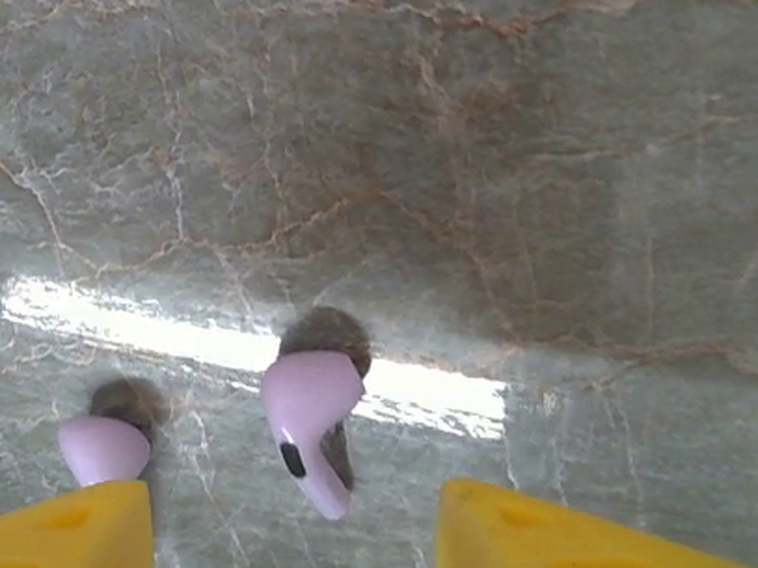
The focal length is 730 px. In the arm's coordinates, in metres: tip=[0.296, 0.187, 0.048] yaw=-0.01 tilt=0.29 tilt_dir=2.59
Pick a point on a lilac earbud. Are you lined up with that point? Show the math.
Lilac earbud: pixel (313, 392)
Where the gripper would land: (329, 418)
Error right in the image ≈ -0.002 m
Error up in the image ≈ 0.004 m
Image right, in the arm's axes = (cos(yaw), sin(yaw)) = (cos(-0.01), sin(-0.01)) = (1.000, -0.010)
Image up, in the arm's axes = (-sin(yaw), cos(yaw)) = (0.010, 1.000)
Move = error right × image right + error up × image up = -0.002 × (1.000, -0.010) + 0.004 × (0.010, 1.000) = (-0.002, 0.004) m
Target = tip + move = (0.296, 0.187) + (-0.002, 0.004) = (0.294, 0.191) m
Distance to move = √((-0.002)² + 0.004²) = 0.004 m
Lined up (within 0.02 m)? 0.004 < 0.02, so yes
